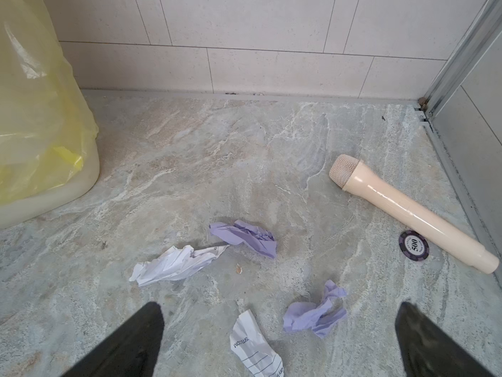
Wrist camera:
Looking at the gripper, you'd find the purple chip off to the right in this shot.
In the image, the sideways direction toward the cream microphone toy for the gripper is right.
